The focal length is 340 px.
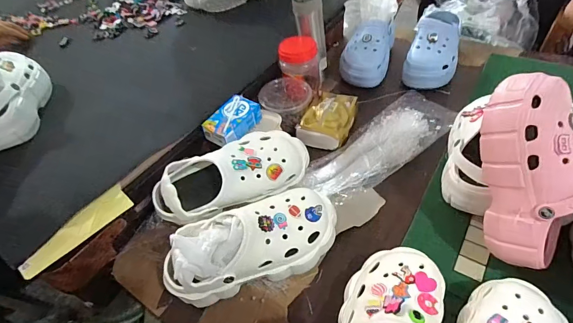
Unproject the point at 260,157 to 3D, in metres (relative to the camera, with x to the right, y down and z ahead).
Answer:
(-0.043, -0.006, 0.572)

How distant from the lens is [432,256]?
1.771ft

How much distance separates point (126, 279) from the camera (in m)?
0.569

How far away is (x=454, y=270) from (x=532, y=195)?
15.8 centimetres

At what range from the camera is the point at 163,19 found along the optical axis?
97.3 cm

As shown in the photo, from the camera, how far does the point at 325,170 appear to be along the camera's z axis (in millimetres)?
647

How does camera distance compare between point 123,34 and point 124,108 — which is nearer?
point 124,108

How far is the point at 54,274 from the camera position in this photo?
0.533 m

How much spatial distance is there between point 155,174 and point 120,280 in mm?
185

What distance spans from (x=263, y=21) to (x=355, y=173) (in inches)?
23.92

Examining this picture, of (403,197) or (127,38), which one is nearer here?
(403,197)

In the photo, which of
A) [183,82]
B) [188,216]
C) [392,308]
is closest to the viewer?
[392,308]

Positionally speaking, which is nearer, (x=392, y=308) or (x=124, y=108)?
(x=392, y=308)

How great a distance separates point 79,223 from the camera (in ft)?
1.729

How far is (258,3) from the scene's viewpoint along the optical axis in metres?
1.006

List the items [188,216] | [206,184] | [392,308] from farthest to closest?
[206,184] → [188,216] → [392,308]

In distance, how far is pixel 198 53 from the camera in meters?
0.897

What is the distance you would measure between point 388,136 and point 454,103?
0.277m

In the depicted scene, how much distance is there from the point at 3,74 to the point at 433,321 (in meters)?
0.824

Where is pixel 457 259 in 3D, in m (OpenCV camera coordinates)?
(0.265, 0.152, 0.531)

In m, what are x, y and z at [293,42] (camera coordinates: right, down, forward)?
(0.016, -0.279, 0.807)

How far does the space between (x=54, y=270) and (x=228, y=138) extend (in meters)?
0.345

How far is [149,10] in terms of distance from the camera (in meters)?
1.011
